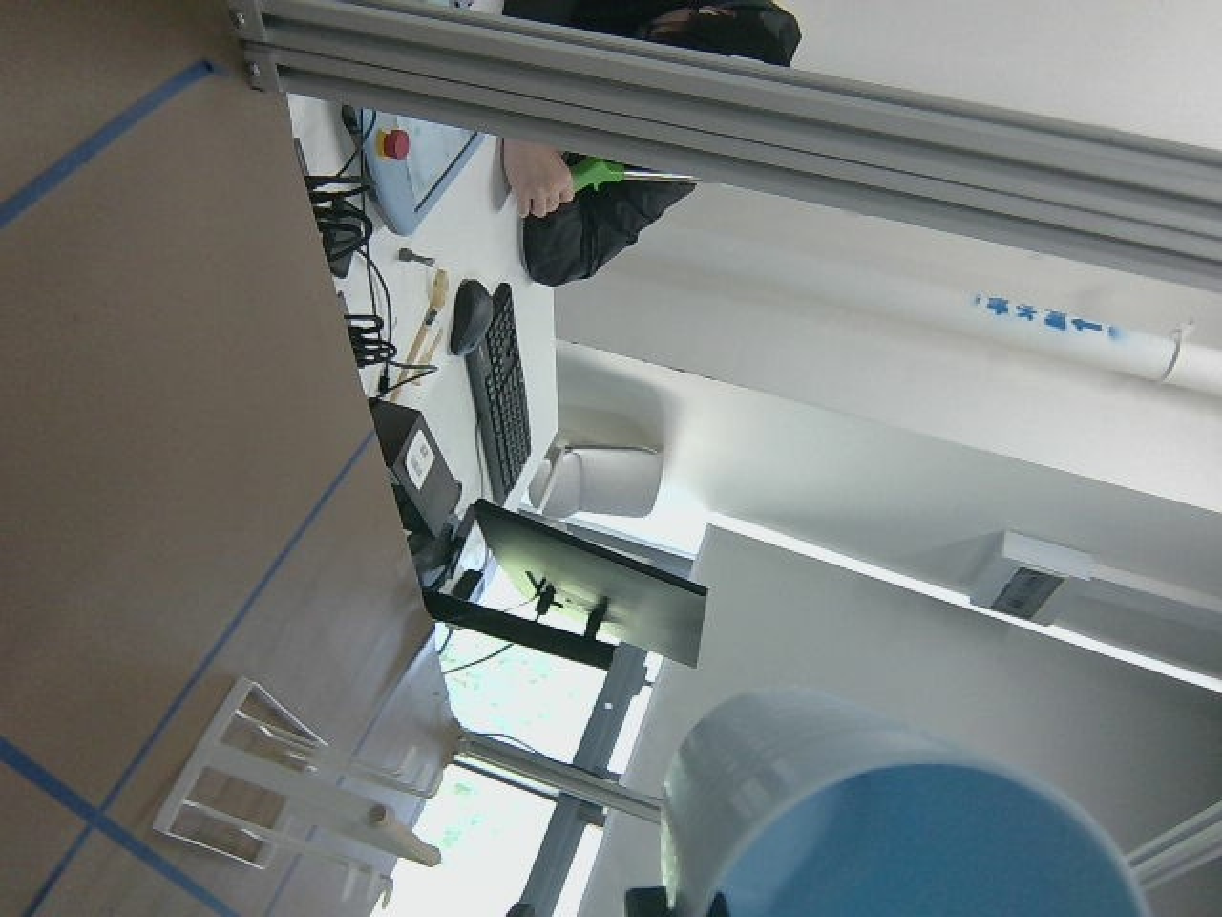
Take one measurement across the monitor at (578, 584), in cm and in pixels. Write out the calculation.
Actual size ~ 31.4 cm
Opposite edges: (489, 550), (701, 632)
Size in pixels = sqrt((701 - 489)**2 + (632 - 550)**2) = 227 px
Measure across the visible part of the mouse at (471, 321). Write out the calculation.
Actual size ~ 10.9 cm
Opposite edges: (467, 354), (477, 282)
Size in pixels = sqrt((477 - 467)**2 + (354 - 282)**2) = 73 px
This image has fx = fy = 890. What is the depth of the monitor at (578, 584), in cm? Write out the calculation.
Depth = focal length * actual size / size in pixels = 890 * 31.4 / 227 = 123.1 cm
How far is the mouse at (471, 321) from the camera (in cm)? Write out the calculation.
Depth = focal length * actual size / size in pixels = 890 * 10.9 / 73 = 132.9 cm
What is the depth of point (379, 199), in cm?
92.4
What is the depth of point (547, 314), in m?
1.68
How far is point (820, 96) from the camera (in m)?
0.46
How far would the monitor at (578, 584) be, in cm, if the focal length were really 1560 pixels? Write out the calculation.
Depth = focal length * actual size / size in pixels = 1560 * 31.4 / 227 = 215.8 cm
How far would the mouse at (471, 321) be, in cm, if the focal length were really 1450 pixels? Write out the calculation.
Depth = focal length * actual size / size in pixels = 1450 * 10.9 / 73 = 216.5 cm
